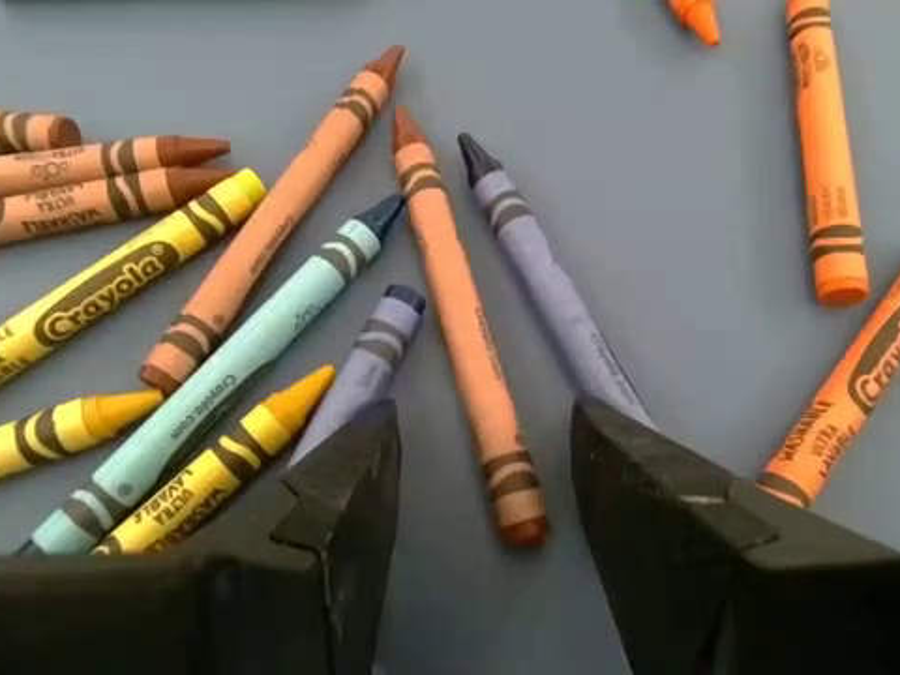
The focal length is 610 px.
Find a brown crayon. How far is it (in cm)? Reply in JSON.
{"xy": [507, 462], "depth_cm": 10.3}
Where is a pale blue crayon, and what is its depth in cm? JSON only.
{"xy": [102, 503], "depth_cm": 9.9}
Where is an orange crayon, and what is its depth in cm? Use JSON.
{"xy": [831, 194], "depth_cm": 12.4}
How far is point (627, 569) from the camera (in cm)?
8.4
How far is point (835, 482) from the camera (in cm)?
10.8
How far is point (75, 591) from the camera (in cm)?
3.5
